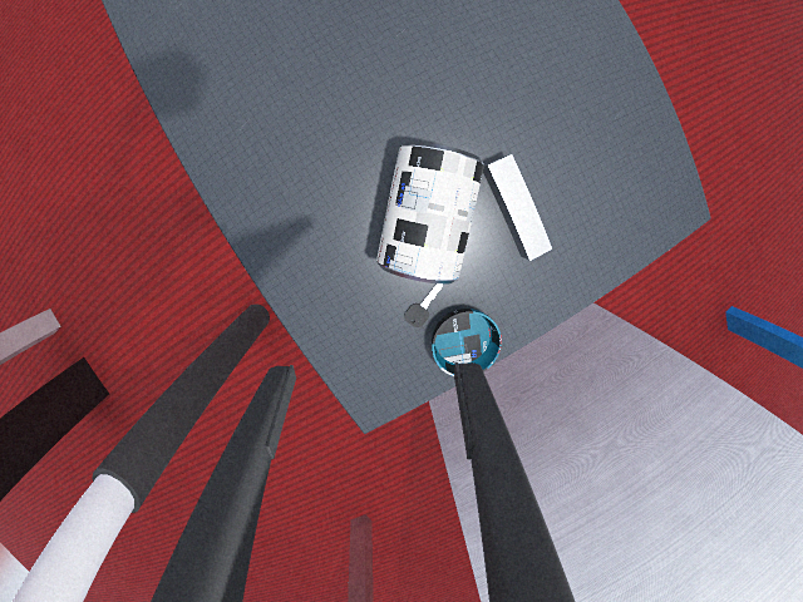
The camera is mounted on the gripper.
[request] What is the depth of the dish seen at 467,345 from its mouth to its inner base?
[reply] About 22 millimeters.
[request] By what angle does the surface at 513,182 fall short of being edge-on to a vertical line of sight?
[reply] About 90°.
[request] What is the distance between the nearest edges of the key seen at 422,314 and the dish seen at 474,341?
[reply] About 11 millimeters.
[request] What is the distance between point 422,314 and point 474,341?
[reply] About 64 millimeters.
